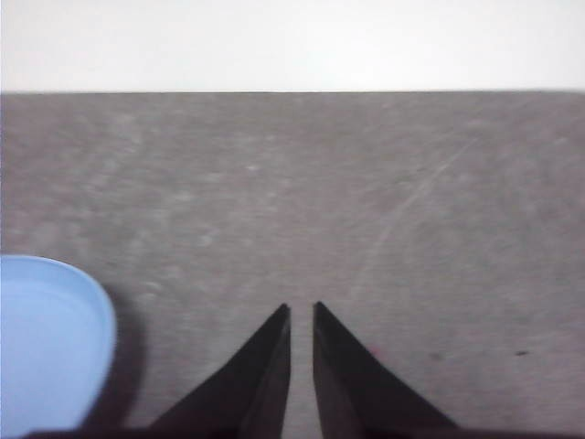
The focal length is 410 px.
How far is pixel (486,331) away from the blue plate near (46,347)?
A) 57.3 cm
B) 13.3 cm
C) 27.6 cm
C)
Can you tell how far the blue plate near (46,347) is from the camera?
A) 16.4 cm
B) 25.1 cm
B)
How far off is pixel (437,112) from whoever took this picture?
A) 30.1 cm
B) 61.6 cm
B)
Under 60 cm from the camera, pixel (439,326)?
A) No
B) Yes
B)
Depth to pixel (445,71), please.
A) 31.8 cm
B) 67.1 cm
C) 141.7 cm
B)
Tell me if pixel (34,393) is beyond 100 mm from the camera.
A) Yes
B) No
A)
